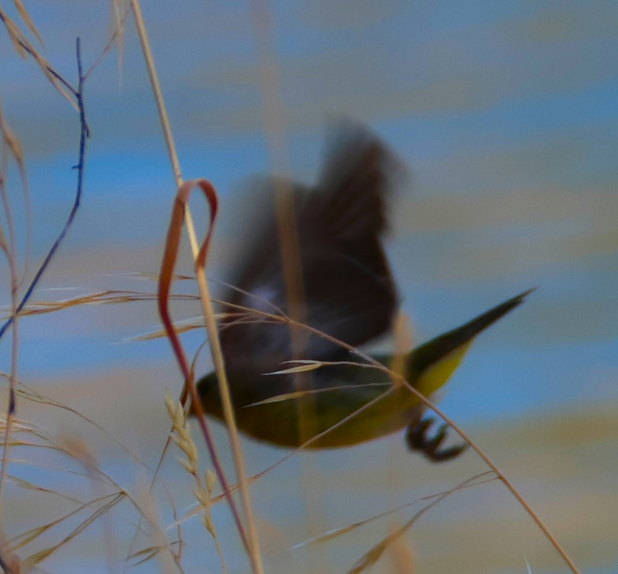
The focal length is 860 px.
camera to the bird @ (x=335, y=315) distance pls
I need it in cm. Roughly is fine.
The depth is 30cm.
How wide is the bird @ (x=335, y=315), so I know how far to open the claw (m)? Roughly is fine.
Looks like 0.11m.
